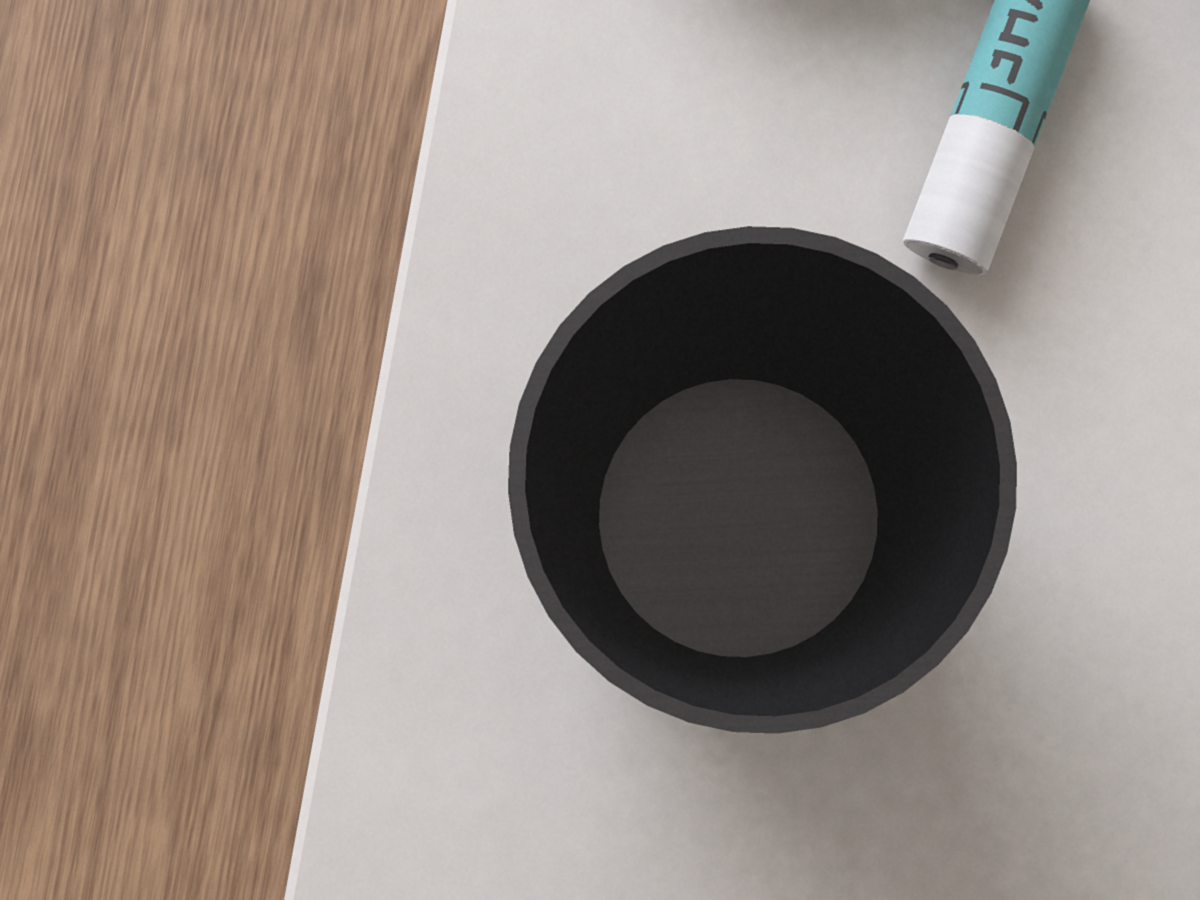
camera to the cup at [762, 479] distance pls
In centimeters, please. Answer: 63.1
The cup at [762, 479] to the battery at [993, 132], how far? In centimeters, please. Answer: 8.4
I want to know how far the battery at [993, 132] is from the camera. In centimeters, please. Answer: 62.4
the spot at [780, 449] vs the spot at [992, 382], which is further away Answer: spot at [780, 449]
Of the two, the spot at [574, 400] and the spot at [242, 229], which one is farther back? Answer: spot at [242, 229]
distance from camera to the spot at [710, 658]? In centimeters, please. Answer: 61.9
